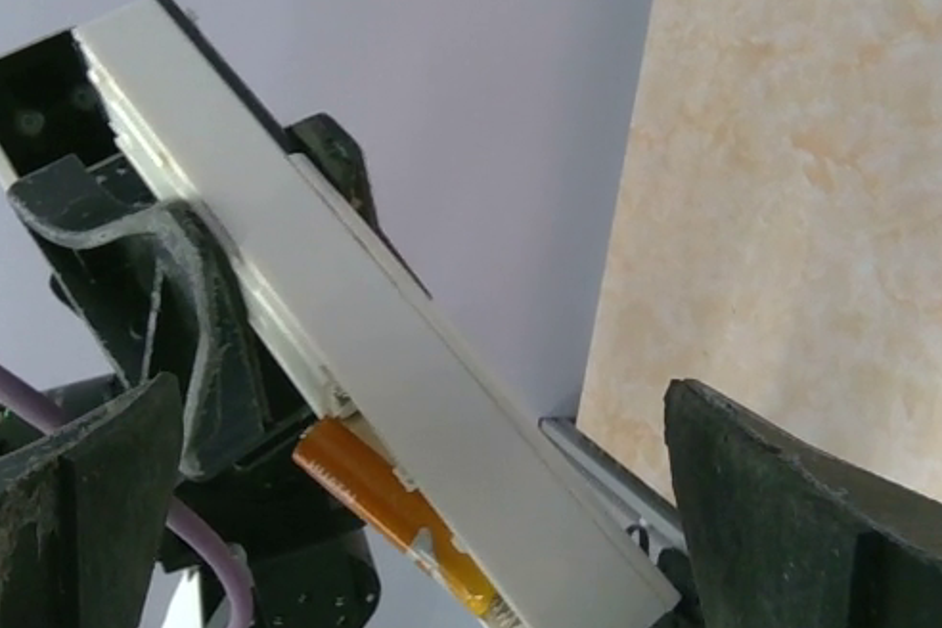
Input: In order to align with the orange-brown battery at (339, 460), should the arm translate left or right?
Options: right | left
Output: left
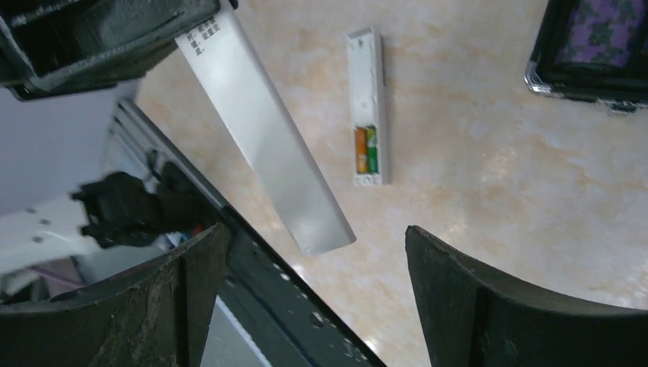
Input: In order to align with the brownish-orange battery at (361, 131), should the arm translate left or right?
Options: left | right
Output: right
